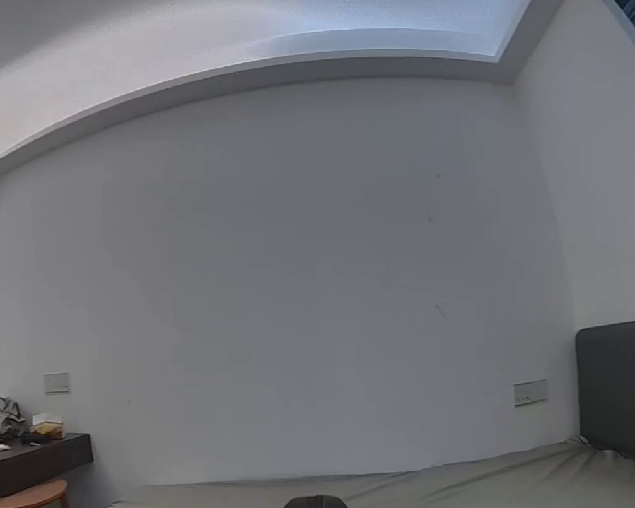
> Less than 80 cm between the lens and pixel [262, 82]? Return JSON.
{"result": false}
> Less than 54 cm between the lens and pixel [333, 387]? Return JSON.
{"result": false}
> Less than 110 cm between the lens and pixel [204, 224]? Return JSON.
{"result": false}
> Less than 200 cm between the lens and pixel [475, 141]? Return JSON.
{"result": true}
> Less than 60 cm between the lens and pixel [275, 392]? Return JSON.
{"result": false}
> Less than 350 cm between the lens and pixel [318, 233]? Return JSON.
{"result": true}
